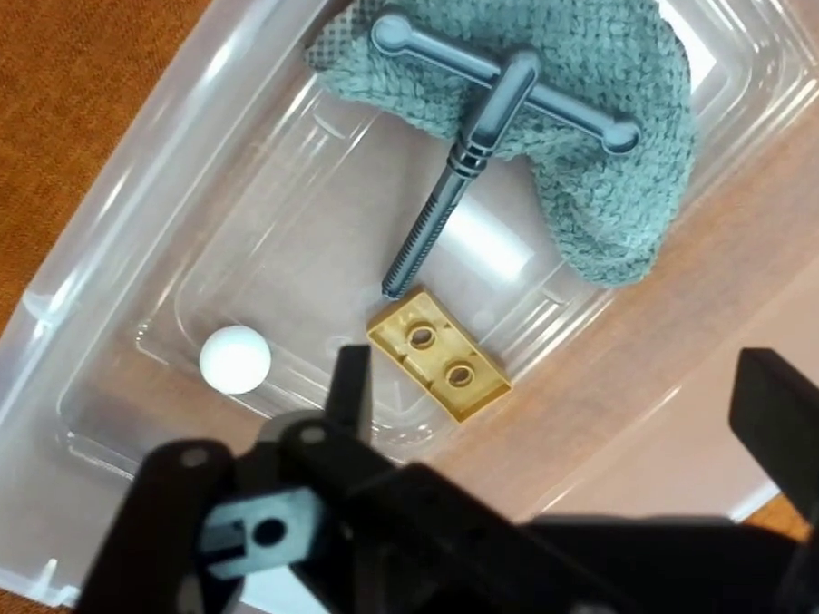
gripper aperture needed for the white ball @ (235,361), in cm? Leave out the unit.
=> 3.7
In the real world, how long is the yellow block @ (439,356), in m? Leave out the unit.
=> 0.079
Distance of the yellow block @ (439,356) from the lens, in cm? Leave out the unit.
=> 36.9
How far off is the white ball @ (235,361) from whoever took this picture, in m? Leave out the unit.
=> 0.360
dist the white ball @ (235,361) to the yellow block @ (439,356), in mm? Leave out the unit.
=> 111
